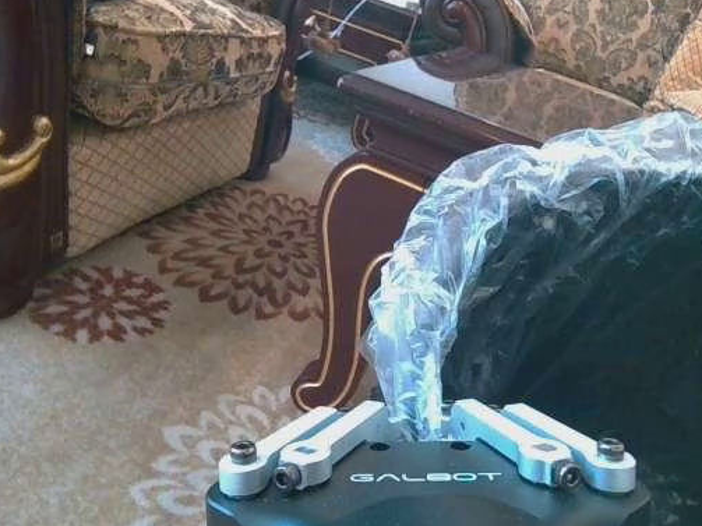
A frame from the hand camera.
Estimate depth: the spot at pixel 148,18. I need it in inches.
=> 33.9 inches.
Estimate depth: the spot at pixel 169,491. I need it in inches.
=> 27.2 inches.
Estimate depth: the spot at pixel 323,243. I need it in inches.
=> 29.0 inches.
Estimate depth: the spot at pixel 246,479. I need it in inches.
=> 5.4 inches.
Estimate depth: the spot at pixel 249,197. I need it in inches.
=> 57.6 inches.
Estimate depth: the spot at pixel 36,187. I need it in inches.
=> 31.8 inches.
